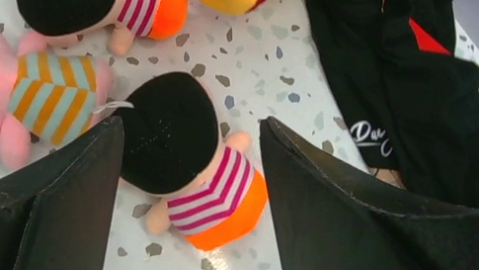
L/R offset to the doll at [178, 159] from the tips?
left: 1.1 cm

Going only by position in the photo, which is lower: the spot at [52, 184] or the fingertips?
the spot at [52, 184]

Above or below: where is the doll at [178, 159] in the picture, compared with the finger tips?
below

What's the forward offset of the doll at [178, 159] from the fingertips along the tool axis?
approximately 7.1 cm

